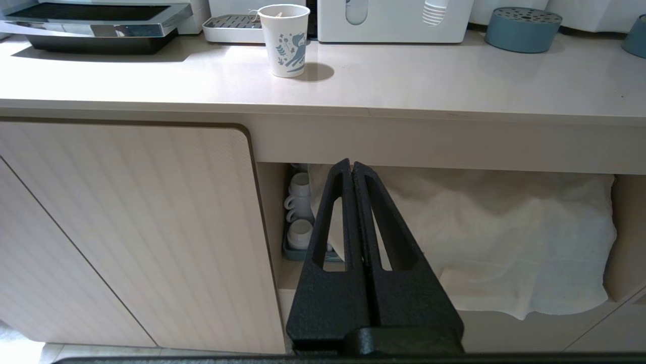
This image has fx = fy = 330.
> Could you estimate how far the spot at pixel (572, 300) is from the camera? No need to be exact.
About 760 millimeters
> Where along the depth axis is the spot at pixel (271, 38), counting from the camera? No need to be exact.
About 465 millimeters
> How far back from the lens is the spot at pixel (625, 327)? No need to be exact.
About 833 millimeters
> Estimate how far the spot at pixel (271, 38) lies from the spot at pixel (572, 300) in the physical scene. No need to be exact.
About 864 millimeters
